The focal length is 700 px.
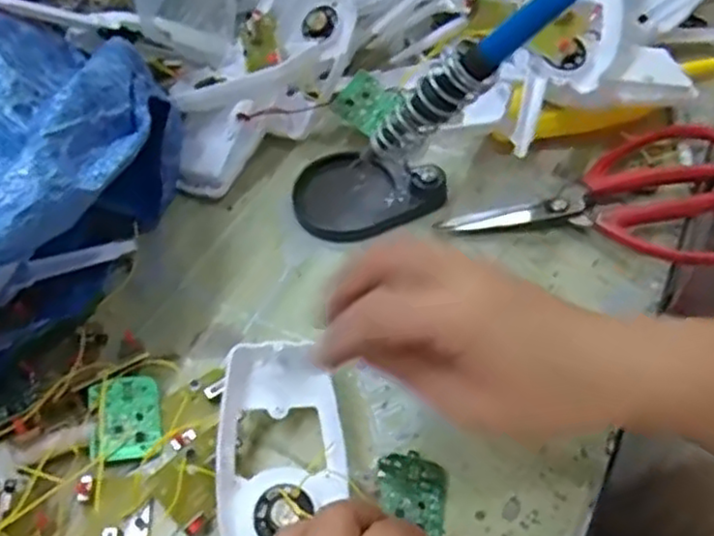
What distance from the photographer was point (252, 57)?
46.7 centimetres

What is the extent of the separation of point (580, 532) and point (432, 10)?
1.167 feet

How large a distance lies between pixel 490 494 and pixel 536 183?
0.198 metres

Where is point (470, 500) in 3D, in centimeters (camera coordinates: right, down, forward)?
(5.3, 10.9, 32.9)

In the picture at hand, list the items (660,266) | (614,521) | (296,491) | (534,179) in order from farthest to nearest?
(614,521) > (534,179) > (660,266) > (296,491)

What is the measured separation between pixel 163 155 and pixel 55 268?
9.4 centimetres

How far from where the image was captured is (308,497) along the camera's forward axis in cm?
32.6

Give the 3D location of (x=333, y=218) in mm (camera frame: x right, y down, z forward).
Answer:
(-15, -31, 433)

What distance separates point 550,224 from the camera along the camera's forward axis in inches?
16.20

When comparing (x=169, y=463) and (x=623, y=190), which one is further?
(x=623, y=190)

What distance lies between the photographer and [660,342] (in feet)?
0.926

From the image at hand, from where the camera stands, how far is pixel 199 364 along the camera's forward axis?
386 millimetres

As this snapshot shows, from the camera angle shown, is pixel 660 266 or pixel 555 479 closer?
pixel 555 479

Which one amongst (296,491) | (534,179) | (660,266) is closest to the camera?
(296,491)

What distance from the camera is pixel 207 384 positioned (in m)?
0.372

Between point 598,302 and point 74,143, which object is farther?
point 598,302

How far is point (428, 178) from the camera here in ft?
1.390

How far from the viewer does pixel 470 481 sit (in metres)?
0.334

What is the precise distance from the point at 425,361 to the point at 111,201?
9.53 inches

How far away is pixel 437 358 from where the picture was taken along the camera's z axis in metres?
0.269

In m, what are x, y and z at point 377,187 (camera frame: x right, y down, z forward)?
(0.013, -0.051, 0.445)

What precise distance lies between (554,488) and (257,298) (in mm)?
194

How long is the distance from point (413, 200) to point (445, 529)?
0.194 m
